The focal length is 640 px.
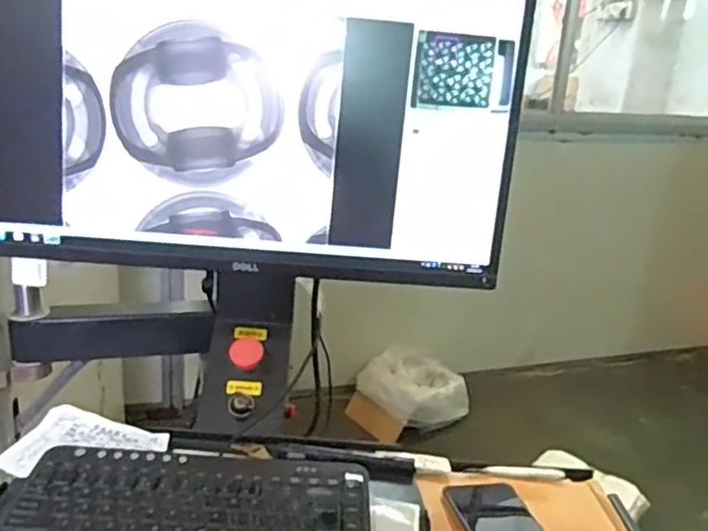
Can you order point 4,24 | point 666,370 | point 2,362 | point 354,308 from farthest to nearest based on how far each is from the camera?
point 666,370 → point 354,308 → point 2,362 → point 4,24

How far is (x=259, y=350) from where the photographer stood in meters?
0.776

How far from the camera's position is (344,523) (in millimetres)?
570

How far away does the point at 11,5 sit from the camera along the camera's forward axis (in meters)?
0.602

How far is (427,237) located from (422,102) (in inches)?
57.06

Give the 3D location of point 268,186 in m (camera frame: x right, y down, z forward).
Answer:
(-0.091, -0.084, 0.672)

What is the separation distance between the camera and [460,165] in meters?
2.013

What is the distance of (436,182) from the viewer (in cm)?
203.7

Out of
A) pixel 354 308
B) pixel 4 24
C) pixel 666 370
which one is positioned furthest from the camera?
pixel 666 370

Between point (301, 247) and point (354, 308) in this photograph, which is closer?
point (301, 247)

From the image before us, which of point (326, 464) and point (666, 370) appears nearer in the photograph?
point (326, 464)

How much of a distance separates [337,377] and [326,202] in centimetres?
170.6

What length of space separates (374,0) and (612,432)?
82.32 inches

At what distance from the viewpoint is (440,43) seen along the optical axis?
0.648 metres

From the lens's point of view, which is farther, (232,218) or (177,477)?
(232,218)

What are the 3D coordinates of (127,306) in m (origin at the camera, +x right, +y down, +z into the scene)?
(-0.318, 0.056, 0.891)

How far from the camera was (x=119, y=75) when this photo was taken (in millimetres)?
630

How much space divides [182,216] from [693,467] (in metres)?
2.138

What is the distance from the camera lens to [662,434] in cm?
232.0

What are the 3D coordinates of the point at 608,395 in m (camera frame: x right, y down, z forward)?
(0.954, 0.487, 2.461)

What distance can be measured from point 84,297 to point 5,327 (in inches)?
3.97

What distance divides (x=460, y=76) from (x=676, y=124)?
2180 millimetres

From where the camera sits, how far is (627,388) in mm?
2491
